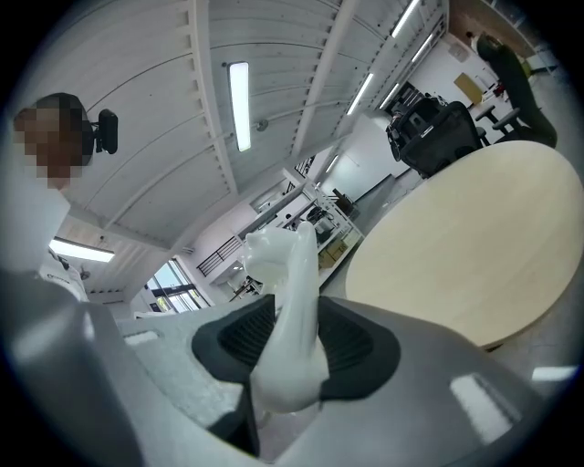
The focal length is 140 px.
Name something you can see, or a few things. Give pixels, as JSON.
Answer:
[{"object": "soap dish", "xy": [286, 300]}]

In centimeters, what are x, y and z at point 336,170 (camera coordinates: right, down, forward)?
(164.2, -238.8, 528.3)

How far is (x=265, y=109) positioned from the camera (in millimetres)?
1779

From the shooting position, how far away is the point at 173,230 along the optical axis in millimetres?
2273

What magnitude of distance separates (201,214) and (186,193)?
2.510ft

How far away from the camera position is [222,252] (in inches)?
249.61

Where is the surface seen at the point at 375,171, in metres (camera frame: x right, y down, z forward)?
(2.925, -2.124, 4.483)

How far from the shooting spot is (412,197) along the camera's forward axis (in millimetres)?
718

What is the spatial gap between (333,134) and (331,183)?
2.156 metres

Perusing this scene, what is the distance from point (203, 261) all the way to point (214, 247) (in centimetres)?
89.6

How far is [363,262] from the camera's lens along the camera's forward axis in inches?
25.23

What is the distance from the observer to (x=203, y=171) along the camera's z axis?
1.897m

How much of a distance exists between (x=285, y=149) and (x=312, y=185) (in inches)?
44.64

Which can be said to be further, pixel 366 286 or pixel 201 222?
pixel 201 222

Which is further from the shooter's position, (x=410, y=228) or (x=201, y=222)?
(x=201, y=222)

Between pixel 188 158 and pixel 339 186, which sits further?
pixel 339 186

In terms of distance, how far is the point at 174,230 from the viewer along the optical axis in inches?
90.46

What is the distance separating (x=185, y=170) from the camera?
1.608 metres
